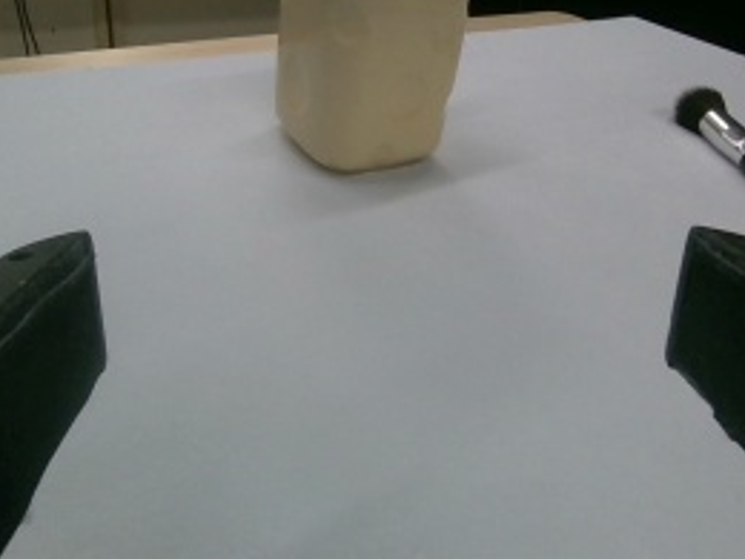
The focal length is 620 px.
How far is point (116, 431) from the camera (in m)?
0.19
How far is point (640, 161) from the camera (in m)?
0.39
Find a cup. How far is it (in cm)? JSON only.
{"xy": [371, 21], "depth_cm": 28.9}
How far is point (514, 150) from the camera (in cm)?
38.7
